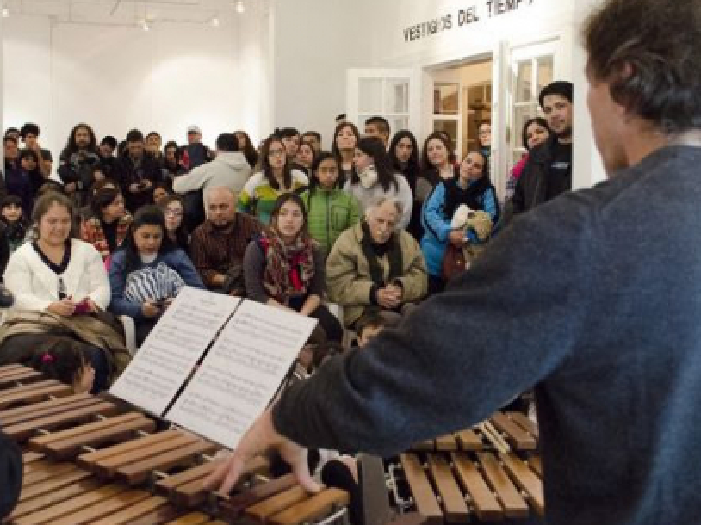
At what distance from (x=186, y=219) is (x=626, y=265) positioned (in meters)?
6.60

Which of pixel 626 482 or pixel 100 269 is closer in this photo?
pixel 626 482

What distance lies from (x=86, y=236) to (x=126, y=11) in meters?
11.0

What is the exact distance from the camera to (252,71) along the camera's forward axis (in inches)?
632

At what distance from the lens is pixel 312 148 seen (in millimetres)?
8537

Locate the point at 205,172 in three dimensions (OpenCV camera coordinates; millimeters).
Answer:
(-1139, -705, 7793)

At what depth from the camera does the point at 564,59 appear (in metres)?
7.34

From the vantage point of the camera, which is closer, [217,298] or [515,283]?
[515,283]

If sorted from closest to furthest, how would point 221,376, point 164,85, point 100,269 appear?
point 221,376
point 100,269
point 164,85

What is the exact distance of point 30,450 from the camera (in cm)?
227

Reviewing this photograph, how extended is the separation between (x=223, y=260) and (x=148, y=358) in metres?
3.71

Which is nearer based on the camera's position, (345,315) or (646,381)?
(646,381)

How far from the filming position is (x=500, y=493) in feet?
8.30

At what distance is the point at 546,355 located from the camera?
108 centimetres

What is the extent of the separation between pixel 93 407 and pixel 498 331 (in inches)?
65.7

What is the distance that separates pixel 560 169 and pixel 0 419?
11.5 ft

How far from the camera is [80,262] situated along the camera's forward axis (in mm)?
5194

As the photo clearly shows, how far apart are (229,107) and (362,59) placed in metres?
6.08

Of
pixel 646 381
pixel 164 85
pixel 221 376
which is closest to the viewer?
pixel 646 381

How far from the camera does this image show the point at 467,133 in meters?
10.6

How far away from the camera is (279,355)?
215 cm

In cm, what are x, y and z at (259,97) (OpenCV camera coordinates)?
(-141, -256, 1534)

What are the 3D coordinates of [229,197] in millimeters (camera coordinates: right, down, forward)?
(-751, -408, 6169)
